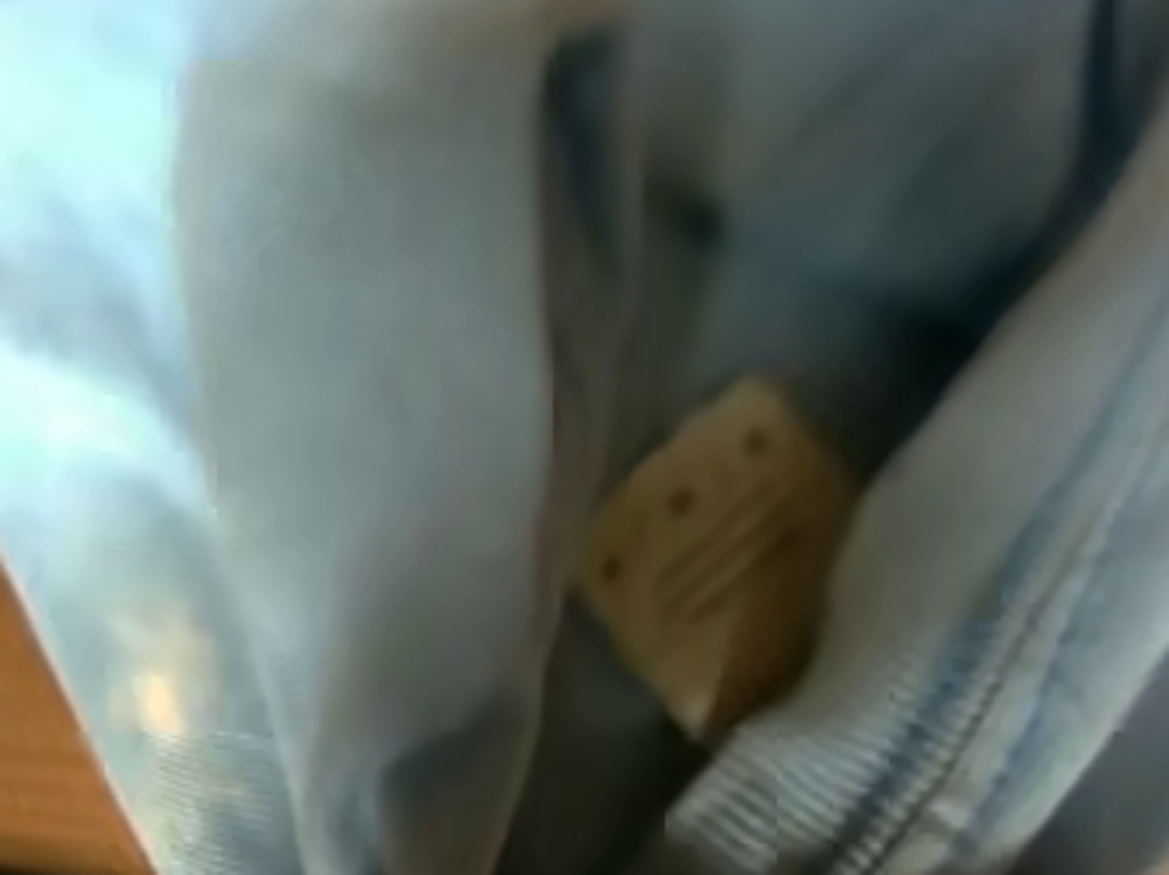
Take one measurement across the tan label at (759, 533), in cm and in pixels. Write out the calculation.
Actual size ≈ 4.4 cm
Edge pixels: (623, 652), (837, 466)
Size in the image = √((837 − 623)² + (652 − 466)²) = 284 px
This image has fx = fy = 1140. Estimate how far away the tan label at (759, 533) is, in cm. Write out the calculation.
Distance from the camera = focal length × actual size ÷ size in the image = 1140 × 4.4 ÷ 284 = 17.7 cm
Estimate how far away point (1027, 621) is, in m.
0.158
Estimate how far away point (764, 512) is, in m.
0.178
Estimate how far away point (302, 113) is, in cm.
17.5
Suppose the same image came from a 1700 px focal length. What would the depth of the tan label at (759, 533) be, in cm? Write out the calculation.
Distance from the camera = focal length × actual size ÷ size in the image = 1700 × 4.4 ÷ 284 = 26.3 cm
